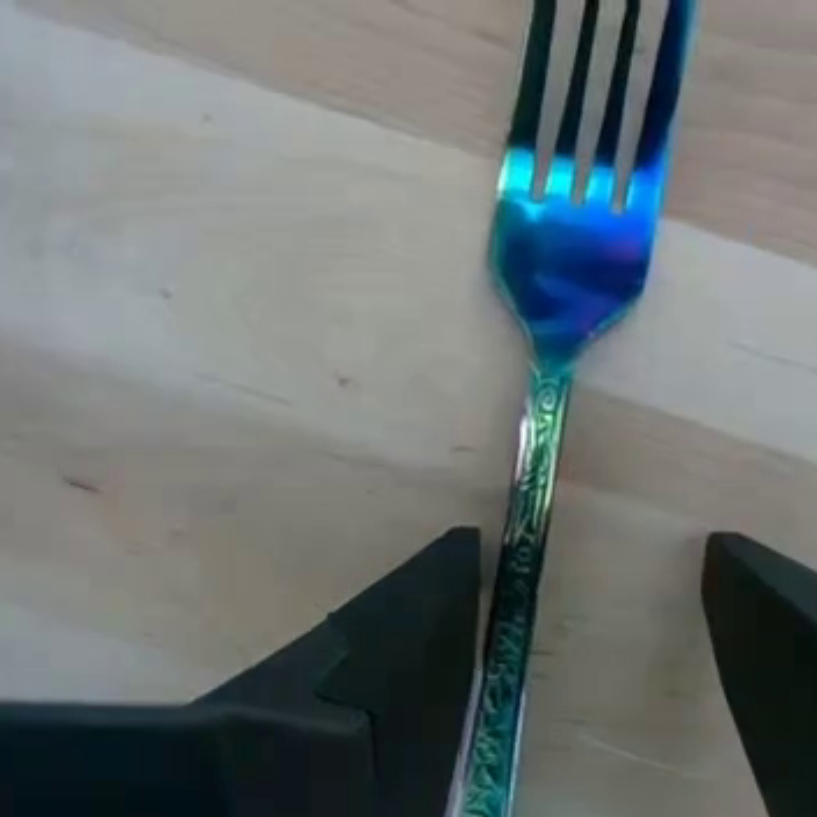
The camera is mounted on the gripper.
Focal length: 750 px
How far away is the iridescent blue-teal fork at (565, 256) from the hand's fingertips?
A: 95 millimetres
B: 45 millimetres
B: 45 millimetres
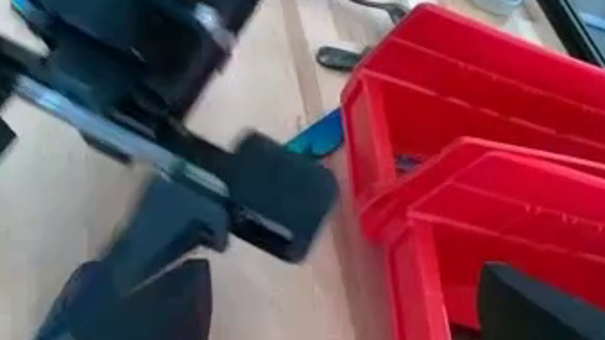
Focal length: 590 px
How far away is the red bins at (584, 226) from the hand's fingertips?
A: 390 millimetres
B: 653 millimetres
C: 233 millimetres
C: 233 millimetres
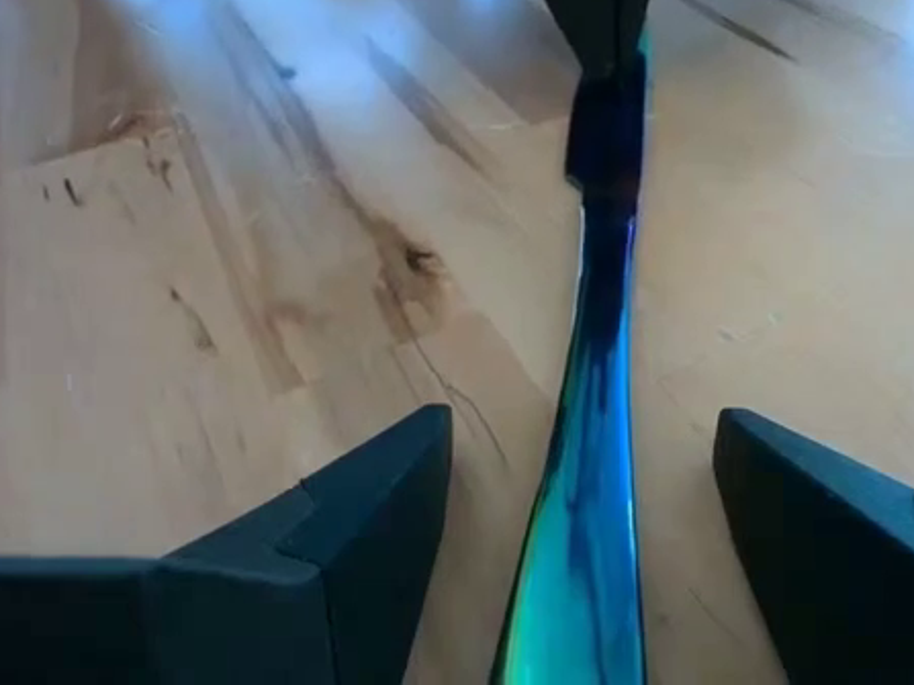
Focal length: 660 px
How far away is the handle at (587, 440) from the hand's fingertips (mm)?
5 millimetres.
